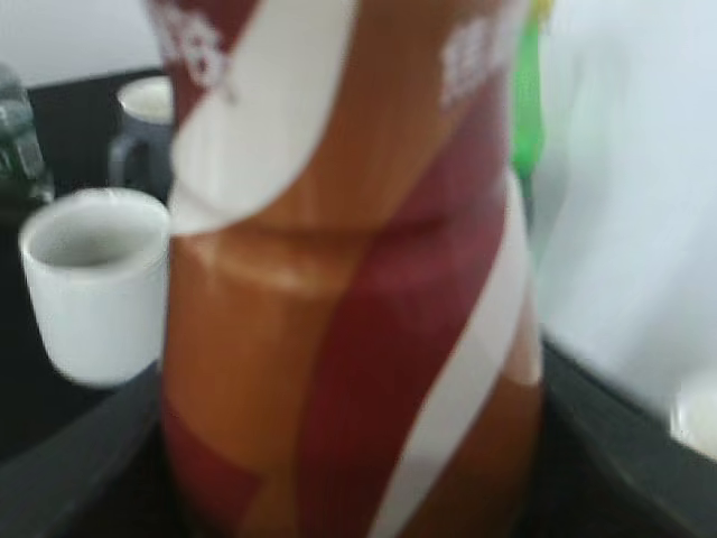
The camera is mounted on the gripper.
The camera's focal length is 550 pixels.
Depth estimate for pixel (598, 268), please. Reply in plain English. The z-distance from the camera to pixel (598, 268) is 42.4 cm.
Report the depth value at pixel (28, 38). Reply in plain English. From where the picture was taken, pixel (28, 38) is about 68.0 cm away.
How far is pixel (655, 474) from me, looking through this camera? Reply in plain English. The distance between the camera and pixel (655, 474) comes out to 6.6 cm.
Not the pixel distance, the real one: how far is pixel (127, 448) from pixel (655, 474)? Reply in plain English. The distance from pixel (127, 448) to pixel (655, 474) is 6.6 cm.
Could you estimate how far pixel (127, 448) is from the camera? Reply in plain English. The depth at pixel (127, 448) is 7.2 cm.
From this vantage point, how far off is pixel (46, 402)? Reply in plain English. The distance between the camera and pixel (46, 402) comes out to 33.3 cm.
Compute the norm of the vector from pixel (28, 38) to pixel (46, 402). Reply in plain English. The distance separating pixel (28, 38) and pixel (46, 402) is roughly 54.0 cm.
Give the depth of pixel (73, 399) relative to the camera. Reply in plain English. From the lens, pixel (73, 399) is about 33.5 cm away.
